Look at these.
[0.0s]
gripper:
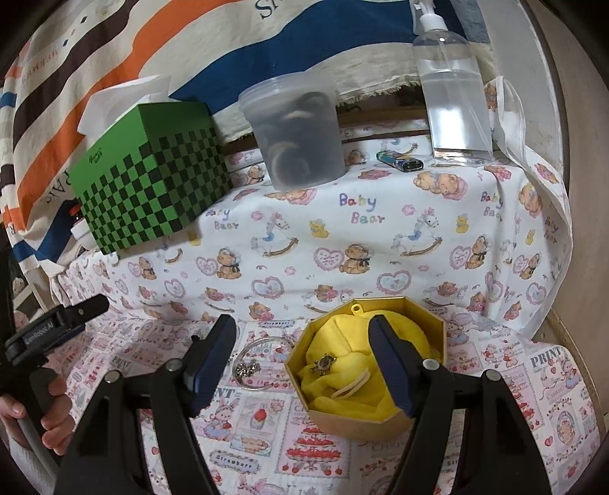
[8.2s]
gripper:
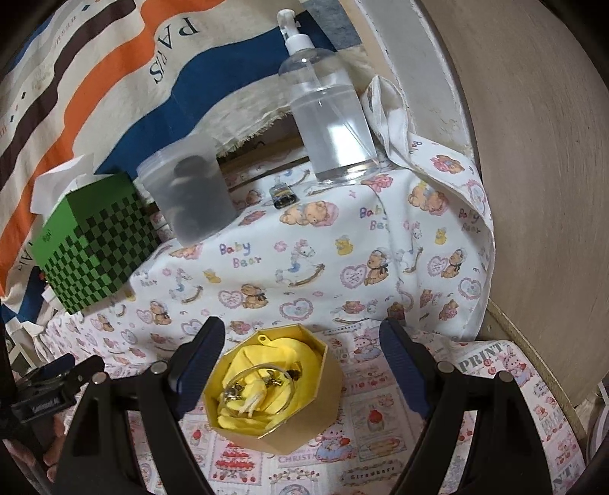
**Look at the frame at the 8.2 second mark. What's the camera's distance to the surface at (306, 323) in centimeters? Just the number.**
25.7

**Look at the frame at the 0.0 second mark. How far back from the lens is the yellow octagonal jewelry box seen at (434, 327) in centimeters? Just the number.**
15.8

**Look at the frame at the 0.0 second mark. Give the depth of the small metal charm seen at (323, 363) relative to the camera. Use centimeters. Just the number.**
17.1

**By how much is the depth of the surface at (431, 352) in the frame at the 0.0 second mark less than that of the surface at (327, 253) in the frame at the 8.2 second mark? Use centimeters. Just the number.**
6.0

